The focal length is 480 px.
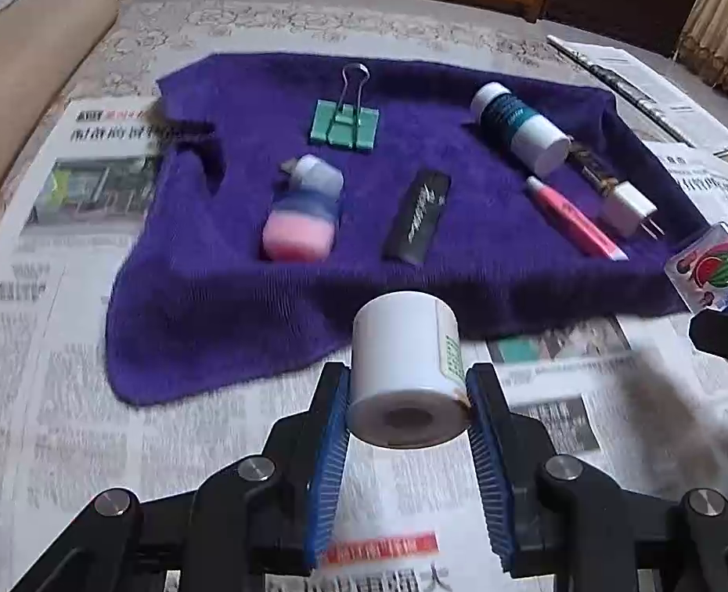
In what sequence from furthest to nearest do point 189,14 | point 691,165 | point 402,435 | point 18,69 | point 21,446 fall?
point 189,14 → point 691,165 → point 18,69 → point 21,446 → point 402,435

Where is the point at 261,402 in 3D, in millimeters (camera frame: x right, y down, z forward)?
(-42, 44, 190)

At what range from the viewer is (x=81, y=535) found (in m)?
0.06

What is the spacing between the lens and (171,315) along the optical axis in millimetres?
178

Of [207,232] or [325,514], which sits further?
[207,232]

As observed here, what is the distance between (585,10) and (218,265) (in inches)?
102.61

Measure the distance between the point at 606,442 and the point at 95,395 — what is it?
22.7cm

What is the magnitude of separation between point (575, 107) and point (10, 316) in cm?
43.2

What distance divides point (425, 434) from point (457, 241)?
0.535 feet

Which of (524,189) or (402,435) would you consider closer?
(402,435)

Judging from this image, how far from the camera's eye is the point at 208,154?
231 millimetres

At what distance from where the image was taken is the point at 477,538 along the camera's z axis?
166 mm

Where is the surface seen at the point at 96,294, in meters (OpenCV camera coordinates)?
(-0.129, 0.002, 0.206)

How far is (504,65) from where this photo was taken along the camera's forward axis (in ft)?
1.49

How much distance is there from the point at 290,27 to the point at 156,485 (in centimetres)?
44.0

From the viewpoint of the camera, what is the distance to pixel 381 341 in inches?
4.41

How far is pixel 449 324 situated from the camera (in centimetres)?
11.9

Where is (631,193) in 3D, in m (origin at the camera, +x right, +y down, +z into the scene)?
(0.178, -0.067, 0.281)

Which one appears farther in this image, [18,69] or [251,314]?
[18,69]

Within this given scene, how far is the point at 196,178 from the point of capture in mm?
220

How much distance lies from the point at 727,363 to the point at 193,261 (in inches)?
11.98

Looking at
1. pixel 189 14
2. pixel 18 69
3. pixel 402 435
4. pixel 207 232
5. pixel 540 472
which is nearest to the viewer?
pixel 540 472

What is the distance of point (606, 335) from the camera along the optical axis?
9.38 inches
